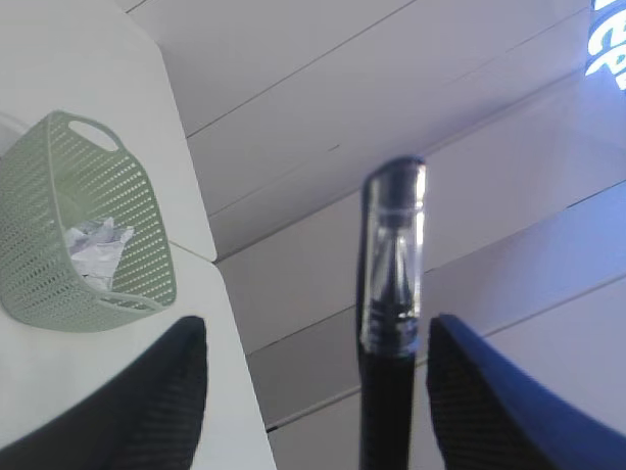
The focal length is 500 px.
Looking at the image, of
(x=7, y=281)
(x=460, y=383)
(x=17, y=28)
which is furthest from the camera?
(x=17, y=28)

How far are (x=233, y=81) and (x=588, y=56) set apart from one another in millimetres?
1293

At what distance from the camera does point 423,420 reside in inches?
63.09

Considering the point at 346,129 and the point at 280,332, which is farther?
the point at 280,332

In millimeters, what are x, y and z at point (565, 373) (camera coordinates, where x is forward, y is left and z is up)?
(1557, -766, -419)

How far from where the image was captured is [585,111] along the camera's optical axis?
5.765ft

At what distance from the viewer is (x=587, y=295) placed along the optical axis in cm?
158.7

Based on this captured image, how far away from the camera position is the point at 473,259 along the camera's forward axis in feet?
5.787

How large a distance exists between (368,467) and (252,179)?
1645 millimetres

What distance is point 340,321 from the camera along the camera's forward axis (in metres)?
1.888

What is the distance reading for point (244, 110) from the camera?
4.690 ft

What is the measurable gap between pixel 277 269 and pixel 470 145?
0.880 metres

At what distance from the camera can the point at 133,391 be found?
3.36 inches

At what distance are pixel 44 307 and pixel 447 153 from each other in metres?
1.667

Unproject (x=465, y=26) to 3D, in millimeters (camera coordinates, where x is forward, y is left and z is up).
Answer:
(1439, -437, 601)

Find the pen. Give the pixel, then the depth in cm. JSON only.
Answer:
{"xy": [391, 298], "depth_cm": 8.9}

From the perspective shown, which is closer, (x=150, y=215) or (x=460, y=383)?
(x=460, y=383)

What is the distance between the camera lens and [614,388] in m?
1.509
